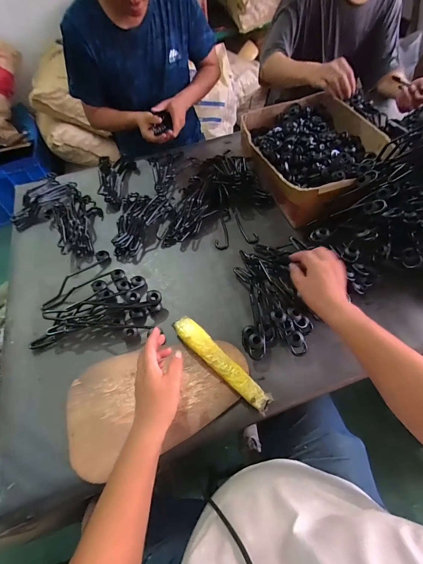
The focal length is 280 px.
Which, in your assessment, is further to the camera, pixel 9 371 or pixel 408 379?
pixel 9 371

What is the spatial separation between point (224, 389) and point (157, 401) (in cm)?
16.7

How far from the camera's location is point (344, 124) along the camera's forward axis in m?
0.853

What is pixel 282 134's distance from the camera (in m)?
0.770

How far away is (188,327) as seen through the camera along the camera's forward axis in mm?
584

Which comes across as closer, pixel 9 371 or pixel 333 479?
pixel 333 479

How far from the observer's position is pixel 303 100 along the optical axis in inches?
35.02

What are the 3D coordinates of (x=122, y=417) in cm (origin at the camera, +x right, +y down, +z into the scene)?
(-16.8, 25.6, 53.0)

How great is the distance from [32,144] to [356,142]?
176.3 cm

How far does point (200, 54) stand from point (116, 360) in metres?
0.999

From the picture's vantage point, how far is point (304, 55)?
1.010 m

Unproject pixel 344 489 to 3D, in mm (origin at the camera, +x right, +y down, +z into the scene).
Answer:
(185, 290, 393)

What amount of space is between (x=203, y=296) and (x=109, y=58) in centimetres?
77.1

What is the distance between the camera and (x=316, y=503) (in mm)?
341

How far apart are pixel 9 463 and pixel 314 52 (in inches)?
56.75

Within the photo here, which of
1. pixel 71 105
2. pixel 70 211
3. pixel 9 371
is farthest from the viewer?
pixel 71 105

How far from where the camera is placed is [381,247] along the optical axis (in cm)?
63.1

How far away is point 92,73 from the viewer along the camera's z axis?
863 millimetres

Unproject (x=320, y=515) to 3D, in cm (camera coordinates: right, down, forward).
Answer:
(12.0, 25.7, 30.9)

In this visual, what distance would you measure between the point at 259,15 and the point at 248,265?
1.500 meters

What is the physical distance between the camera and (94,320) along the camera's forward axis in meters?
0.618

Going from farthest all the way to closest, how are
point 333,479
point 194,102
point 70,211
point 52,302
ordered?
point 194,102 > point 70,211 > point 52,302 > point 333,479

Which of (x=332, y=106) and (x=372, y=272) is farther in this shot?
(x=332, y=106)
